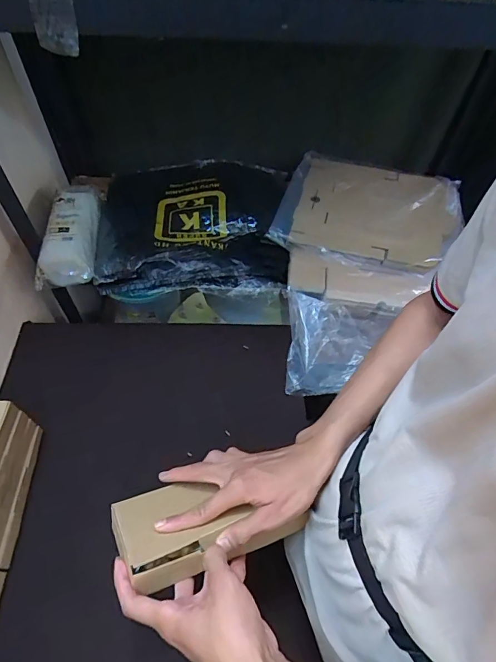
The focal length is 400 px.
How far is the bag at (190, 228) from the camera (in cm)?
85.1
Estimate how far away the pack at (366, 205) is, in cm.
83.0
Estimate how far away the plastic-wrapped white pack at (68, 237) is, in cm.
77.6
